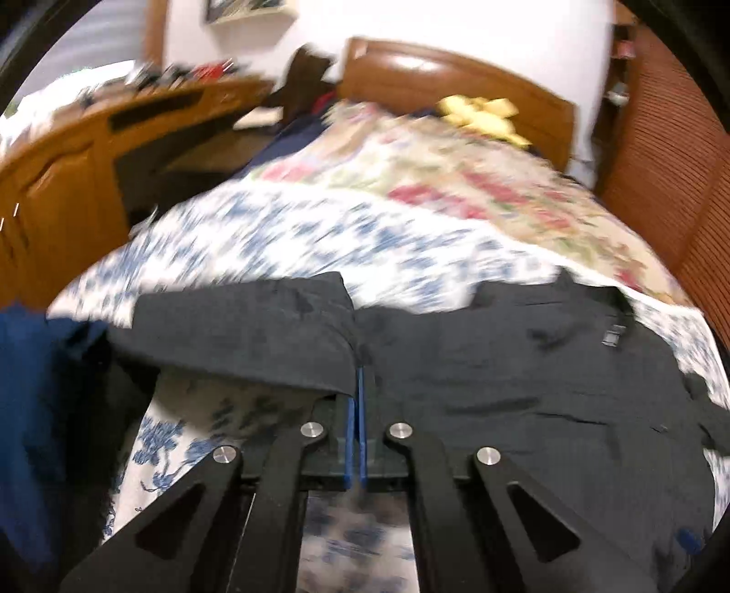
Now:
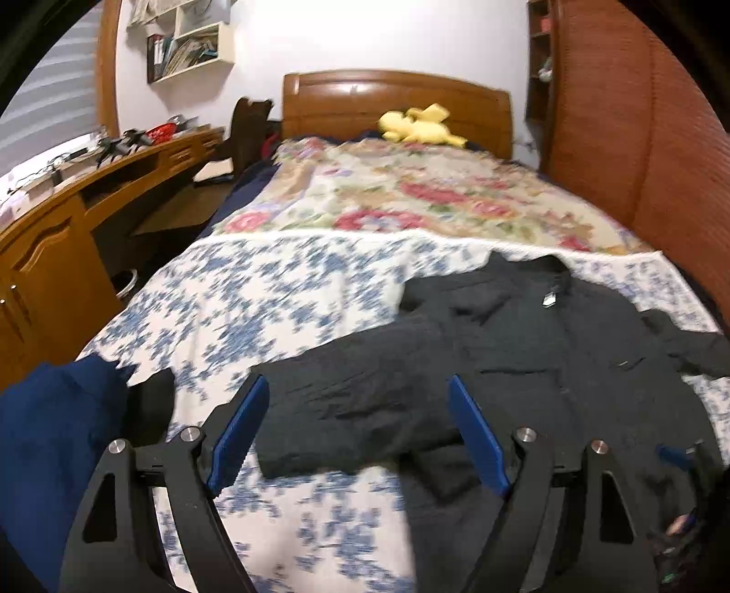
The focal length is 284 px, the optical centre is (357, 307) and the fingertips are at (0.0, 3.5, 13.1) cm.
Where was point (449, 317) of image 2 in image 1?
[522, 338]
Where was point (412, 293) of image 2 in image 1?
[485, 301]
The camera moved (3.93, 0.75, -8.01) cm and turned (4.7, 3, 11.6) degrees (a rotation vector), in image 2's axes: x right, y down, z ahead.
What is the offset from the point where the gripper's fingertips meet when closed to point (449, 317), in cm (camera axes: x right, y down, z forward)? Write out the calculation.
In image 1: (522, 338)
Lens distortion: too large to triangulate
Depth ≈ 30.7 cm
Right of the camera ≈ 10.3 cm
Down from the camera ≈ 1.1 cm
Offset = (right, down, depth) - fingertips = (10.3, 1.1, 30.7) - (0.0, 3.5, 13.1) = (10.3, -2.4, 17.6) cm
Between the fingers? no
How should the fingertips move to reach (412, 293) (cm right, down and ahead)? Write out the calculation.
In image 1: (485, 301)
Lens distortion: too large to triangulate
Depth ≈ 34.6 cm
Right of the camera = (x - centre x) * depth / focal length = (412 - 357) * 34.6 / 284 = 6.7 cm
Down from the camera = (y - centre y) * depth / focal length = (293 - 307) * 34.6 / 284 = -1.7 cm
Offset = (right, down, depth) - fingertips = (6.7, -1.7, 34.6) - (0.0, 3.5, 13.1) = (6.7, -5.2, 21.5) cm
Between the fingers? no
